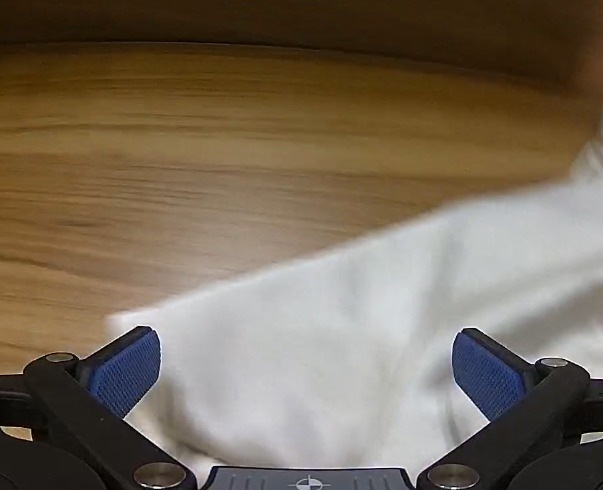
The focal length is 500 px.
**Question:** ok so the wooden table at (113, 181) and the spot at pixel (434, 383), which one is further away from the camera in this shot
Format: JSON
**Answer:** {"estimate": "wooden table at (113, 181)"}

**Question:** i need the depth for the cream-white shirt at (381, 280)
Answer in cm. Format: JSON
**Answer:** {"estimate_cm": 21.9}

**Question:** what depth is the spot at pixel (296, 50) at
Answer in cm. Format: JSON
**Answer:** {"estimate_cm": 32.5}

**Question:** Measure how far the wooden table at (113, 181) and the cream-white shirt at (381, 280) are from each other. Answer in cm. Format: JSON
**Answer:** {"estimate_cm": 15.0}

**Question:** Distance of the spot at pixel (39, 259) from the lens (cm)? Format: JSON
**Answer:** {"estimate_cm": 22.8}

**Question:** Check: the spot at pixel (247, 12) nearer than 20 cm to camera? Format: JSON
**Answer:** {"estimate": false}

